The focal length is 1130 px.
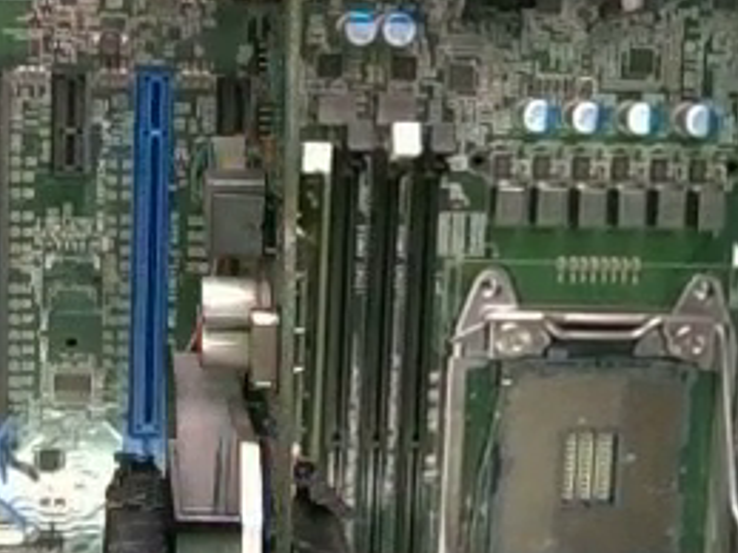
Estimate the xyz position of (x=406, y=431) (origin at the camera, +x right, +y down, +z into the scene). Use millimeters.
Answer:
(8, 39, 299)

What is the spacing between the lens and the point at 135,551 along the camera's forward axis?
4.94 inches

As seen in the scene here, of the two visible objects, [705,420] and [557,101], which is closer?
[557,101]

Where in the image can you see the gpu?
(232, 320)

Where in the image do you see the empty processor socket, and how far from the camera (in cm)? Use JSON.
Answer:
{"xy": [594, 448], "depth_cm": 31.2}

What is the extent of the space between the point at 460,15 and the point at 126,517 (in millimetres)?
184

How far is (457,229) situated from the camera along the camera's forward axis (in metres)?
0.295

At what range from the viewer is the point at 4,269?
273 millimetres

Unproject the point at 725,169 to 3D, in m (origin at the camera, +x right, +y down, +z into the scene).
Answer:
(0.090, -0.028, 0.306)

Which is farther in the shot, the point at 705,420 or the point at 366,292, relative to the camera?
the point at 705,420

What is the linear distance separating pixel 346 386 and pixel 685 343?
0.087 meters

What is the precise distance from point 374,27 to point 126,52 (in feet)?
0.202

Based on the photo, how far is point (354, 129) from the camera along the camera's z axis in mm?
269

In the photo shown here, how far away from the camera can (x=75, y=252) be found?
277mm

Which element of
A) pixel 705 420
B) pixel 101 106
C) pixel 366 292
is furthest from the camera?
pixel 705 420

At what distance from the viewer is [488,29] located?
28.7 cm

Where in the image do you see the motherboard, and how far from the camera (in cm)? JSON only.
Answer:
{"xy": [58, 35], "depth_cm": 26.7}

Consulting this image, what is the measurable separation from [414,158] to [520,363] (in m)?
0.065

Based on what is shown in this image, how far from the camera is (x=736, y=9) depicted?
0.299 m

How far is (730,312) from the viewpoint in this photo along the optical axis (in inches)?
12.36
